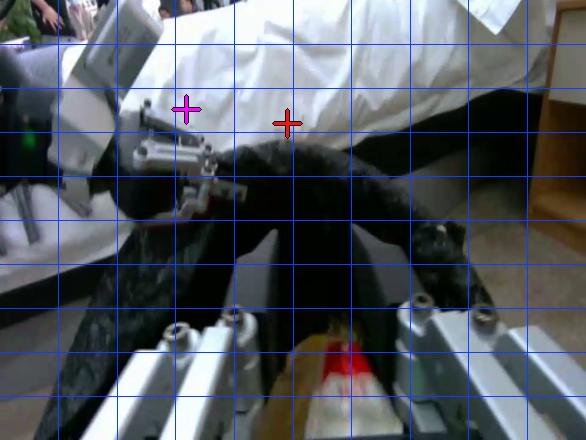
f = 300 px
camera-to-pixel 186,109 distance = 53.0 centimetres.
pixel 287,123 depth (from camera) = 57.3 centimetres.
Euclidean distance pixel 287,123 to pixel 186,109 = 18.3 centimetres.
